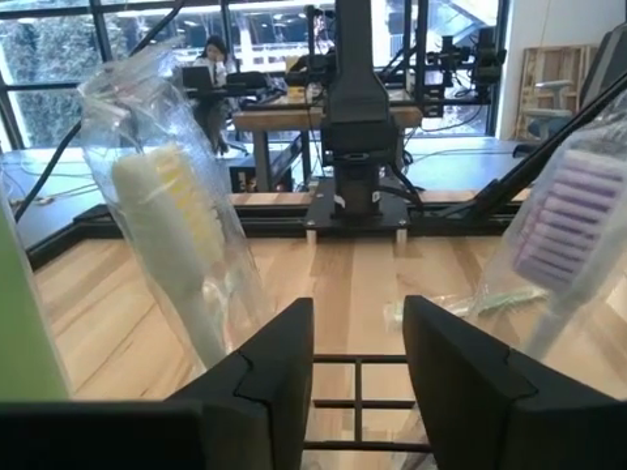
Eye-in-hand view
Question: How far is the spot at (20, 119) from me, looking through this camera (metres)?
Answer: 4.89

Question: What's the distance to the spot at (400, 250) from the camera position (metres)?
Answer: 0.48

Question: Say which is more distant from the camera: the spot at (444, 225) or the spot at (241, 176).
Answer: spot at (241, 176)

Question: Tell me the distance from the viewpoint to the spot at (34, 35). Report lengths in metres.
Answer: 4.56

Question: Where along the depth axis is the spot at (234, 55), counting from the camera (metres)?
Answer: 4.22

